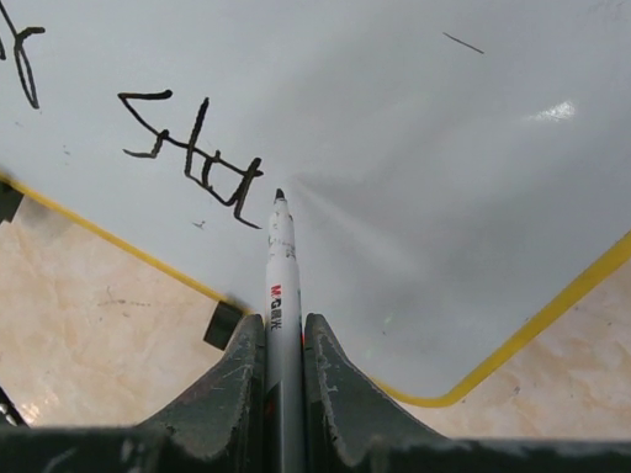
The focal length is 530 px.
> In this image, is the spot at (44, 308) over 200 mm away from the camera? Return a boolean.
true
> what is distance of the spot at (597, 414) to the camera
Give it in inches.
I'd estimate 10.9 in.
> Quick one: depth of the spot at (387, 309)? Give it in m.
Around 0.219 m.
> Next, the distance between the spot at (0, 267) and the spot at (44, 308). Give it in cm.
About 3.7 cm, straight-line.
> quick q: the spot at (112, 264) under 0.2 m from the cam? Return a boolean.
false
